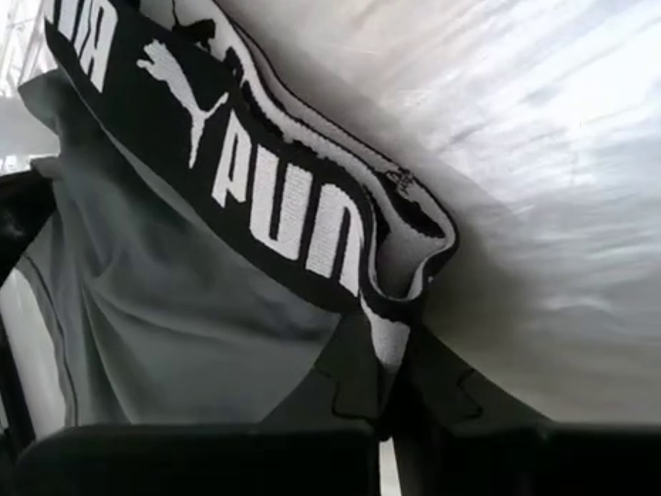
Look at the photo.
> What's the camera depth reading for point (x=408, y=44) in meters? Format: JSON
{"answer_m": 0.100}
> distance camera point (x=506, y=162)
I need it in meters. Format: JSON
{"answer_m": 0.090}
> How far is point (x=573, y=31) from where the picture was taken in meters? Format: JSON
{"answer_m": 0.078}
> Which sits further from the lens, point (x=643, y=134) or point (x=213, y=208)? Format: JSON
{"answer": "point (x=213, y=208)"}
> What depth does the camera see point (x=523, y=81) at in meters? Format: JSON
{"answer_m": 0.085}
